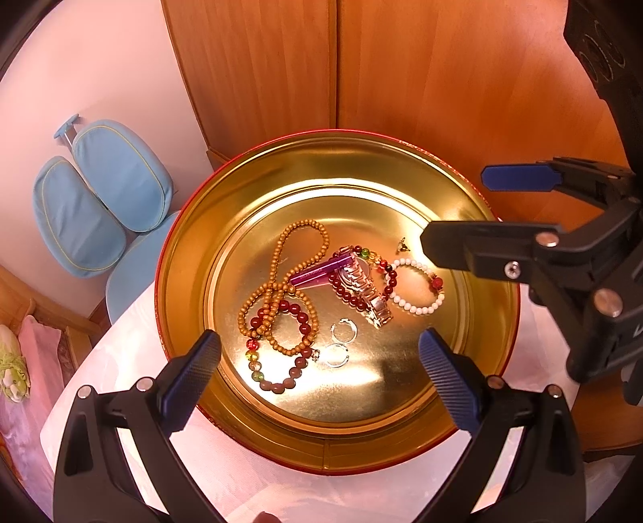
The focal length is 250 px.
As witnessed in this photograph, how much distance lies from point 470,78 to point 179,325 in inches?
16.40

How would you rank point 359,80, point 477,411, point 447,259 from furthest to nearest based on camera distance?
point 359,80
point 447,259
point 477,411

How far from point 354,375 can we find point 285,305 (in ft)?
0.28

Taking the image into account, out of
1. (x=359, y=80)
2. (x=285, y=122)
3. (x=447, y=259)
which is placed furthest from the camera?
(x=285, y=122)

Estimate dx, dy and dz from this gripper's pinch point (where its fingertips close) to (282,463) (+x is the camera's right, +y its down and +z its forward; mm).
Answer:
(-18, 66, -37)

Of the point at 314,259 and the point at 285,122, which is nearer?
the point at 314,259

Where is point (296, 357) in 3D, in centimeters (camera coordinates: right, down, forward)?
(-1.9, 7.8, 19.6)

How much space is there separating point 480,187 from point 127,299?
87.8 cm

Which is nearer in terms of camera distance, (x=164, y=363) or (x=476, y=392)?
(x=476, y=392)

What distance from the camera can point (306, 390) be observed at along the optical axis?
18.3 cm

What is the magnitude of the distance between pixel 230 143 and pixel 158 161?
0.32 metres

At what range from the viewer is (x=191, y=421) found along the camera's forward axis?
0.559 feet

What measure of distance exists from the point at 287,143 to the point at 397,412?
0.26 m

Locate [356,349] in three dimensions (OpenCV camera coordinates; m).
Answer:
(0.032, 0.072, 0.198)

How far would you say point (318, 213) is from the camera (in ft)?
0.87

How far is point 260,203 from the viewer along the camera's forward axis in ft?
0.84

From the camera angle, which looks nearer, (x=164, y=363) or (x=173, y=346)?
(x=173, y=346)

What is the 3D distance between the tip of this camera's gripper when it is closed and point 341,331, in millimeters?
81

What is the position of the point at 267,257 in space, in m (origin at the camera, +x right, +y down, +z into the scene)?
(-0.052, -0.006, 0.242)

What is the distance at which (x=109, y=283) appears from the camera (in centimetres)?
57.8

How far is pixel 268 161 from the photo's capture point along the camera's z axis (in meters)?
0.23

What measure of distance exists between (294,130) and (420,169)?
400 mm

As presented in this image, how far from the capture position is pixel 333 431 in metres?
0.16

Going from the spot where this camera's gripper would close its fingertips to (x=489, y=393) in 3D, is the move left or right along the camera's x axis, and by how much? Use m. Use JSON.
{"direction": "right", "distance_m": 0.056}

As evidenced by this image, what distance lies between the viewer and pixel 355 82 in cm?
33.7

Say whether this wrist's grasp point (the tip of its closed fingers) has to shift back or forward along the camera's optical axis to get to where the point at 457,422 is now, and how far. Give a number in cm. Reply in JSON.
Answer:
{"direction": "back", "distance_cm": 6.7}

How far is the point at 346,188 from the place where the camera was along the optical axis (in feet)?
0.88
